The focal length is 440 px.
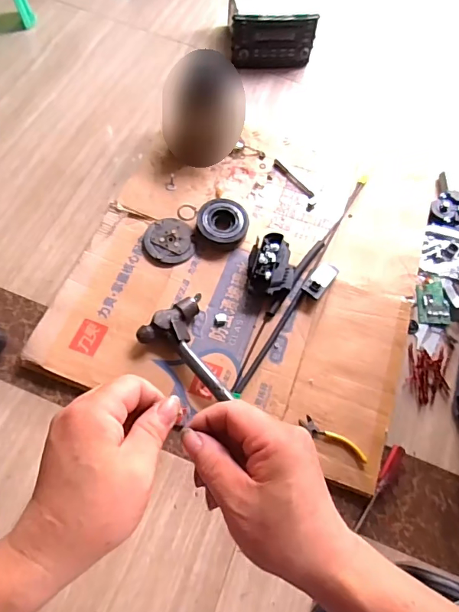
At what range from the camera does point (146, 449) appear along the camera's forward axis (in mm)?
270

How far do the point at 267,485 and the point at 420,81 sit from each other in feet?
4.365

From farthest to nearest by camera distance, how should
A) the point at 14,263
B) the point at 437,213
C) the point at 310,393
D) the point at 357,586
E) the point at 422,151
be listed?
the point at 422,151, the point at 437,213, the point at 14,263, the point at 310,393, the point at 357,586

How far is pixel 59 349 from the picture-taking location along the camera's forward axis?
30.22 inches

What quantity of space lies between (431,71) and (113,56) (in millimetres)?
894

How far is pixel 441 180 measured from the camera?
1.015m

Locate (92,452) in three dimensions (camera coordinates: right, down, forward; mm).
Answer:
(-77, 82, 247)

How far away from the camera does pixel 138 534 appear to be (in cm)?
67.8

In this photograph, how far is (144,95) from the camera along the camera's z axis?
1.113 m

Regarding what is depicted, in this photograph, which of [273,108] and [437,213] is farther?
[273,108]

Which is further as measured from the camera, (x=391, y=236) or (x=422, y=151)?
(x=422, y=151)

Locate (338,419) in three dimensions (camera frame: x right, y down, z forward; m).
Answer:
(0.185, 0.193, 0.750)

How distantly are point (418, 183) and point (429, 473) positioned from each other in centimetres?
62.4

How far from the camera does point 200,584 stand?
65.4 centimetres

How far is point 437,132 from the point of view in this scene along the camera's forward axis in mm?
1121

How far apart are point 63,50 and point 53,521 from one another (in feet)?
4.227

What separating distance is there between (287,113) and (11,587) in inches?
43.29

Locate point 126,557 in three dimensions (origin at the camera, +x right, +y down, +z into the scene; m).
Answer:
(-0.155, 0.378, 0.665)

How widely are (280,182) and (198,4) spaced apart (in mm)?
712

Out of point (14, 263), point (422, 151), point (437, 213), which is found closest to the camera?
point (14, 263)

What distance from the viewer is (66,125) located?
1036 mm

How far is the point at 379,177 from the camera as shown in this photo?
1.005m

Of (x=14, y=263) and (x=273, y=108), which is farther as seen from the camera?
(x=273, y=108)
